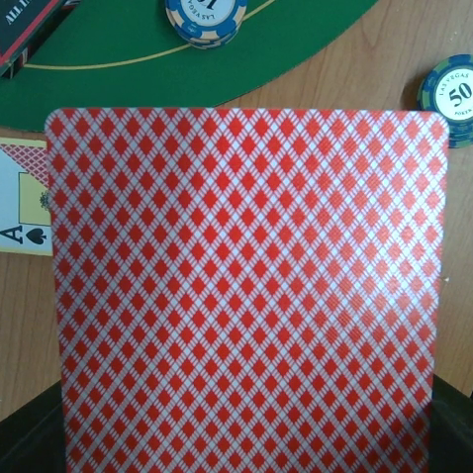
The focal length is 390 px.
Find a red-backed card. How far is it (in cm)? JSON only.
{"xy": [247, 254], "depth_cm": 6.1}
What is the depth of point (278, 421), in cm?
6.4
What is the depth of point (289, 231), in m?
0.061
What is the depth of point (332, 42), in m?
0.211
